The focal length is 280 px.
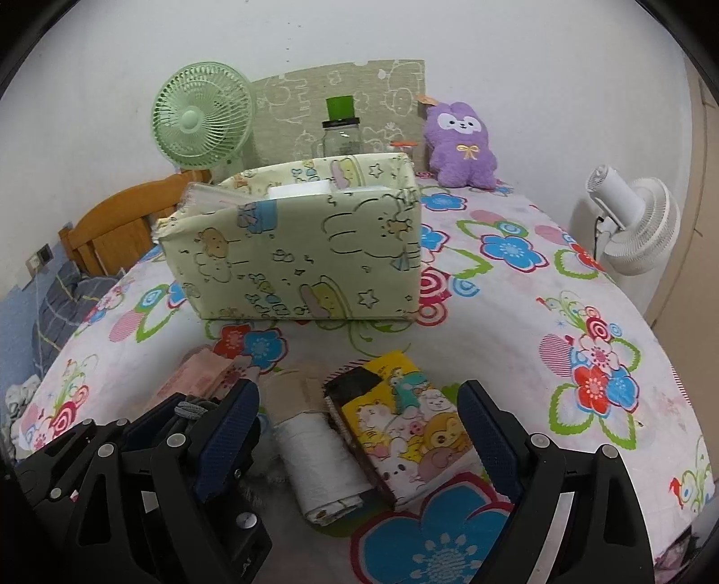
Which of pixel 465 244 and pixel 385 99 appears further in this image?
pixel 385 99

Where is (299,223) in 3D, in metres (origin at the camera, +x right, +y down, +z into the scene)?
(-0.034, -0.050, 0.155)

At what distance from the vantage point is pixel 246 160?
0.592 m

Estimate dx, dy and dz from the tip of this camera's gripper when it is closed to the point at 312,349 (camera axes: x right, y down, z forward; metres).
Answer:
(-0.033, -0.007, 0.063)

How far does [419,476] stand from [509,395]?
0.272 ft

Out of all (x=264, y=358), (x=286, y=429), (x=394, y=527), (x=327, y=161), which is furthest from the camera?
(x=327, y=161)

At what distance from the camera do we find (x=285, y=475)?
12.3cm

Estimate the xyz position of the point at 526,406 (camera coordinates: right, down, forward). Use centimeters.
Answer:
(10.0, 5.9, 13.5)

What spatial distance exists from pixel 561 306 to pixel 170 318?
1.230 feet

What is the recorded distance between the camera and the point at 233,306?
207 millimetres

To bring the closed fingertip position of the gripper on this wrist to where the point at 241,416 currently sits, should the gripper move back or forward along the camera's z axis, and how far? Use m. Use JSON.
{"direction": "back", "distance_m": 0.036}

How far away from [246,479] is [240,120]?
0.504 m

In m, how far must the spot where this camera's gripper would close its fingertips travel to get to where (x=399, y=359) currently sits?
0.029

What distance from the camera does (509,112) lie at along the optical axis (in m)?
0.458

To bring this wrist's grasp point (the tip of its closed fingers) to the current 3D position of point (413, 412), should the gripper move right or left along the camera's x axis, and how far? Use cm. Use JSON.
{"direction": "right", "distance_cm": 2.5}

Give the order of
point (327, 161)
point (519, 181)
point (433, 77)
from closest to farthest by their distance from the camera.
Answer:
point (327, 161)
point (433, 77)
point (519, 181)

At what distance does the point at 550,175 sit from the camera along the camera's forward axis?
535 mm

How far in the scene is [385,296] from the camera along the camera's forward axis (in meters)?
0.186

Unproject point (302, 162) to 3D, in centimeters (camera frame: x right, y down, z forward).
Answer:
(-6.0, -15.7, 26.6)

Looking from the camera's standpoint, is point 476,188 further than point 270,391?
Yes

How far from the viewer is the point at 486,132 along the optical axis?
0.438 meters

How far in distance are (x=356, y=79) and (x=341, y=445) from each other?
665 millimetres

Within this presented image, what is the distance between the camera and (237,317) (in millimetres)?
218

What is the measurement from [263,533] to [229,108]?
52.3 cm

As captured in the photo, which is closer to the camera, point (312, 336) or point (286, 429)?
point (286, 429)

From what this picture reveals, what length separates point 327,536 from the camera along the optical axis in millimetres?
97

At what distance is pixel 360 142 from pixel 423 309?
1.294ft
